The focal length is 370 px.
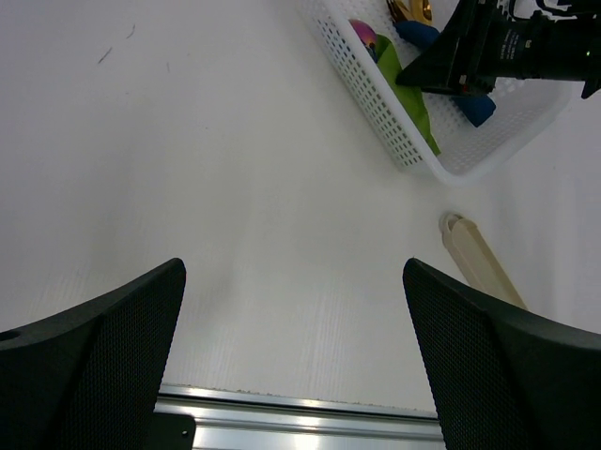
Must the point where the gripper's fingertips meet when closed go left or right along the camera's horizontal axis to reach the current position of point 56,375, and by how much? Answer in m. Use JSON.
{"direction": "left", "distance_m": 0.046}

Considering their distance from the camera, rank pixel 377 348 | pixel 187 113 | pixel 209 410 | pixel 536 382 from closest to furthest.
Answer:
1. pixel 536 382
2. pixel 209 410
3. pixel 187 113
4. pixel 377 348

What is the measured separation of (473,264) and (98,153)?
0.484 metres

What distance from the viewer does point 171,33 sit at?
0.423m

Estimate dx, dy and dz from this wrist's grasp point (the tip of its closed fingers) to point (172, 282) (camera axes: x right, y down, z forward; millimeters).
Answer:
(-45, 3, -12)

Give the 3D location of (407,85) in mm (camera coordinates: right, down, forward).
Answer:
(133, -178, 462)

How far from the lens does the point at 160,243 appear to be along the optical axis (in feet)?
1.271

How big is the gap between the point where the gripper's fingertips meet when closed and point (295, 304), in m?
0.284

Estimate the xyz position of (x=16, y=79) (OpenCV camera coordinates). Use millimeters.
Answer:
(-287, -149, 367)

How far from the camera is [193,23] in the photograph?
17.04 inches

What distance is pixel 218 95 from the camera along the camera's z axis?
0.428 metres

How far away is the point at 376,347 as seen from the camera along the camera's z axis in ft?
1.477

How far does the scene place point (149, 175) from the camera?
393 millimetres

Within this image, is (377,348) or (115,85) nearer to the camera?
(115,85)

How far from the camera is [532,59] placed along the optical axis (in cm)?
36.3

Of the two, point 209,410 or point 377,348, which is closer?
point 209,410

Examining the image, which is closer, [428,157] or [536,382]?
[536,382]

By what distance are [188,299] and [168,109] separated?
0.692 feet

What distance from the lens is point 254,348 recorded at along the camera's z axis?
1.324 feet

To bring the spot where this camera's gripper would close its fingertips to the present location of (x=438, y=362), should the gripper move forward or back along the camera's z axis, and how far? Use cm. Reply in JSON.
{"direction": "back", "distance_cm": 2.9}

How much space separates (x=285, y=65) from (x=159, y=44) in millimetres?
150

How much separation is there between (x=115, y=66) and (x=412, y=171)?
36.4 centimetres

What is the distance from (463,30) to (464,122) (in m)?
0.169

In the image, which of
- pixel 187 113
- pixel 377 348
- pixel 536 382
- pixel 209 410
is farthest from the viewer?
pixel 377 348

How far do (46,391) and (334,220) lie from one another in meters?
0.396

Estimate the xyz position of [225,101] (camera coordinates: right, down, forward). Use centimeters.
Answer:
(-8.8, -14.7, 43.0)

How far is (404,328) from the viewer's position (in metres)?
0.466
